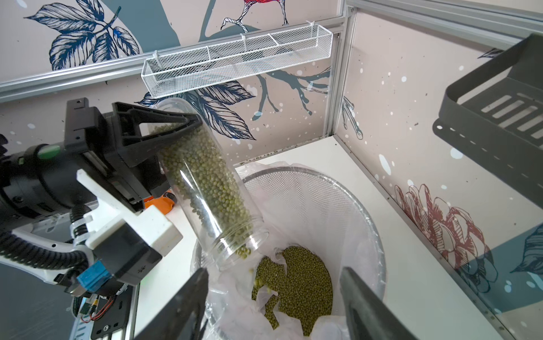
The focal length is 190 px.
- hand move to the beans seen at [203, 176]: Left: 6.7 centimetres, up: 0.0 centimetres, forward: 9.5 centimetres
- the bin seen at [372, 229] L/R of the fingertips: Right
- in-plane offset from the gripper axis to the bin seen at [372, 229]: Right: 12.7 centimetres, down: 8.7 centimetres
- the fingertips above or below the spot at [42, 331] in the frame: Above
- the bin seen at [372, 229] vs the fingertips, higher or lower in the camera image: Higher
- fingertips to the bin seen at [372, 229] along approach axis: 12.5 centimetres
